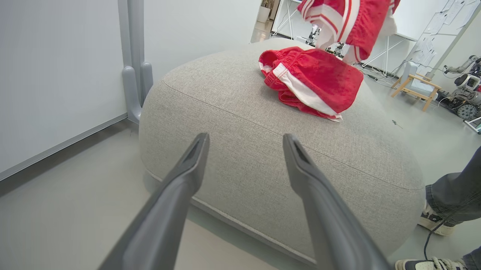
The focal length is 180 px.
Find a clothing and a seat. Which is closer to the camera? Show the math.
Clothing: at (316, 81), depth ~ 30.3 cm
Seat: at (418, 86), depth ~ 209.4 cm
Comparison: 30.3 < 209.4
Answer: clothing
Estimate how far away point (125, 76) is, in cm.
54.6
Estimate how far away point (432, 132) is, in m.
1.618
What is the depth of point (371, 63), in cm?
310.0
